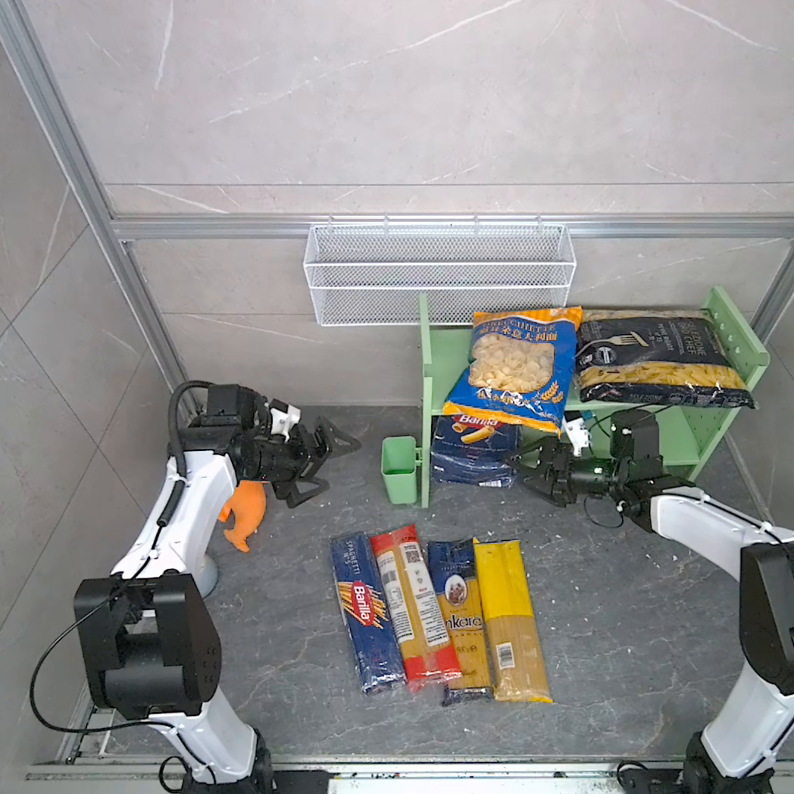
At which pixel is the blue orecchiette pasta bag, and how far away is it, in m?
(520, 364), 0.823 m
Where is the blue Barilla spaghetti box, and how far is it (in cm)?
(363, 589), 90.8 cm
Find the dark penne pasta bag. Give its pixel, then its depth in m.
(626, 357), 0.835 m
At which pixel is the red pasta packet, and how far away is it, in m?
(426, 649), 0.854 m
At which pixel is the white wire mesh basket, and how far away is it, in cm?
(344, 261), 93.5 cm
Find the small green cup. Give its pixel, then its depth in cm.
(401, 477), 100.6 cm
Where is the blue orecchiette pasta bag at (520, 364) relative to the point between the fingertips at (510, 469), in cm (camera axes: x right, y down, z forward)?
0.7, -15.9, -5.9
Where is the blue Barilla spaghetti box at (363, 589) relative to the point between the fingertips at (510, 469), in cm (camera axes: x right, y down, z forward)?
-23.8, 19.9, 2.7
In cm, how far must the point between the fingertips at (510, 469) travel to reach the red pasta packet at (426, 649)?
30.9
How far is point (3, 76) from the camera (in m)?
0.729
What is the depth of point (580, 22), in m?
0.728
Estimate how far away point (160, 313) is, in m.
1.081
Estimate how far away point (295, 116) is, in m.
0.815
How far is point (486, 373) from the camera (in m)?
0.805
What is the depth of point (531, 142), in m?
0.838
